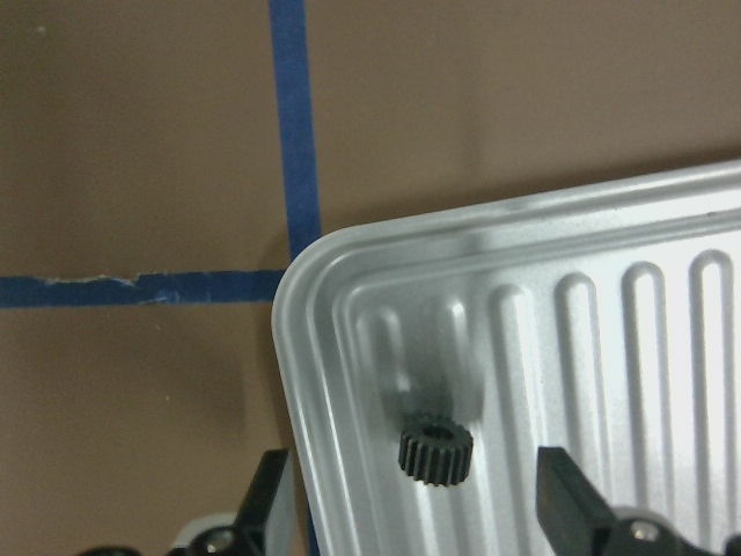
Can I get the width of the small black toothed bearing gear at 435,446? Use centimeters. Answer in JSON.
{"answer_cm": 2.1}
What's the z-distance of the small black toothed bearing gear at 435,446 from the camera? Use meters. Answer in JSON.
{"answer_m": 0.153}
